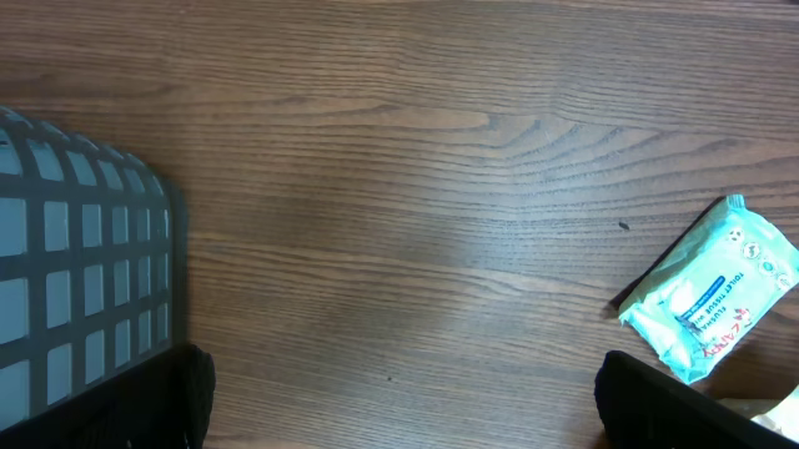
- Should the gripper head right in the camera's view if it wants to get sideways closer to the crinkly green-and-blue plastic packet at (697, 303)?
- Yes.
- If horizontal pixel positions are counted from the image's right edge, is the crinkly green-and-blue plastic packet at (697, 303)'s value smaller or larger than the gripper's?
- Smaller.
